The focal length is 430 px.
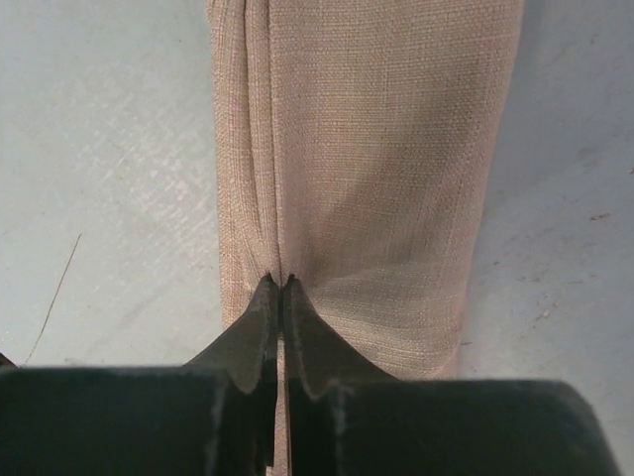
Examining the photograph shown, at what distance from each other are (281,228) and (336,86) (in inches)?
1.91

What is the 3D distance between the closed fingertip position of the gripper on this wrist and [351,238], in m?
0.030

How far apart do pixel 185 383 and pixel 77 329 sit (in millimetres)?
165

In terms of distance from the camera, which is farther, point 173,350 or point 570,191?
point 173,350

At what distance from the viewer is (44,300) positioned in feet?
0.536

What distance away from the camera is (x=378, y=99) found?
137 mm

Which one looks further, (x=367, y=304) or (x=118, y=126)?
(x=367, y=304)

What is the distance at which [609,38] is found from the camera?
12.7cm

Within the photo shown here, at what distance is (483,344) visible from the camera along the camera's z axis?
16.7cm

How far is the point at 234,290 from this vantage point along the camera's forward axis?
157 millimetres

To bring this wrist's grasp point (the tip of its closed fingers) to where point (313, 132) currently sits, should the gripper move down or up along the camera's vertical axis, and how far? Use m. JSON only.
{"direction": "up", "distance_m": 0.052}

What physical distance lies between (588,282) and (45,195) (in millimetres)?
196

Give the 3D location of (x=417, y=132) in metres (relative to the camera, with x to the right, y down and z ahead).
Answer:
(0.032, -0.034, 0.139)

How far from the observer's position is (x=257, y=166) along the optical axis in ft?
0.452

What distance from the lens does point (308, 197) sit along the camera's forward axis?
0.147 meters

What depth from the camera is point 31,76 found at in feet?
0.431

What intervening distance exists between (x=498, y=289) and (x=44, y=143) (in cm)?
16.8

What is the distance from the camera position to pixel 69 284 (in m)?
0.160

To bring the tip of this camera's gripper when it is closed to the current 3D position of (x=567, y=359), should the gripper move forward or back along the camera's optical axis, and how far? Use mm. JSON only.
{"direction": "forward", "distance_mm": 20}

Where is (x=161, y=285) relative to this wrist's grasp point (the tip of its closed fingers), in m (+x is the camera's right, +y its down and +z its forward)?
(-0.047, 0.001, 0.011)

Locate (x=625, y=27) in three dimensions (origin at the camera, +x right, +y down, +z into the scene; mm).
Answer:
(87, -59, 126)

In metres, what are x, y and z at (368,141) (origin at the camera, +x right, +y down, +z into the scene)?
(0.017, -0.032, 0.142)

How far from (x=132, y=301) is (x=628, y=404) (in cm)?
20.0

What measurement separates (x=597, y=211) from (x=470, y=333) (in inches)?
2.35

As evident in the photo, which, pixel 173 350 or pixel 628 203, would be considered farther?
pixel 173 350
